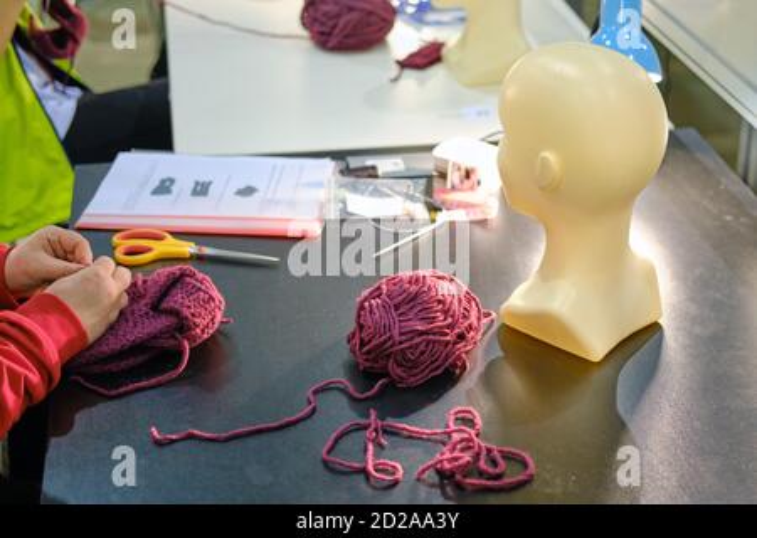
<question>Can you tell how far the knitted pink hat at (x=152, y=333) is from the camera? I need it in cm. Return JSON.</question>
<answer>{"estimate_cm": 169.3}</answer>
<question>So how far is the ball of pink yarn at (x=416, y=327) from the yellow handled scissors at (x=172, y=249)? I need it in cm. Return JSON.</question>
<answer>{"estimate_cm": 37.5}</answer>
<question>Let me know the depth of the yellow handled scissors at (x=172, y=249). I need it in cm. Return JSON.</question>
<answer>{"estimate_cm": 188.8}</answer>
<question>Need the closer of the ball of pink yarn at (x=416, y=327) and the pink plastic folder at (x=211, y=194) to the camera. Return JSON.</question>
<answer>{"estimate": "ball of pink yarn"}</answer>
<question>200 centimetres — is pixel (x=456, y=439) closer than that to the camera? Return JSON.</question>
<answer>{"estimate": true}</answer>
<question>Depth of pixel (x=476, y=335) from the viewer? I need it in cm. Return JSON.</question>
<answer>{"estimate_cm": 171.2}</answer>
